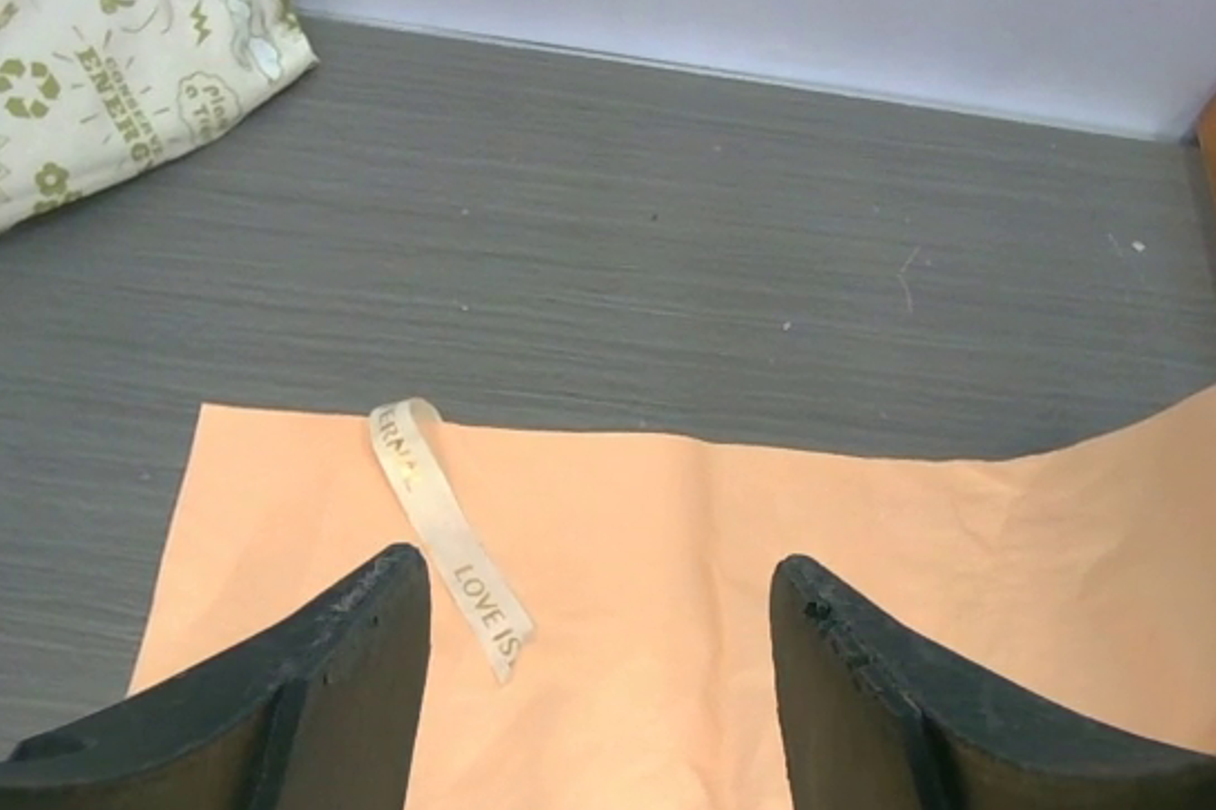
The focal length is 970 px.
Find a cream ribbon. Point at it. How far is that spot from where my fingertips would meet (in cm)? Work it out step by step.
Where the fingertips would meet: pixel (594, 577), depth ≈ 14.9 cm
Cream ribbon: pixel (404, 420), depth ≈ 47.3 cm
Forward = object depth − fingertip depth = 47.3 − 14.9 = 32.4 cm
Right of the fingertips ≈ -9.8 cm
Down from the fingertips ≈ -3.8 cm
Total distance = √(forward² + right² + down²) = √(32.4² + (-9.8)² + (-3.8)²) = 34.1 cm
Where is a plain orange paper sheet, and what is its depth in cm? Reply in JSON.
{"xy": [1087, 561], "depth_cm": 48.5}
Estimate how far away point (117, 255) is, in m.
0.53
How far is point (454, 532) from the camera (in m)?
0.46
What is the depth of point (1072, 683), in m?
0.46
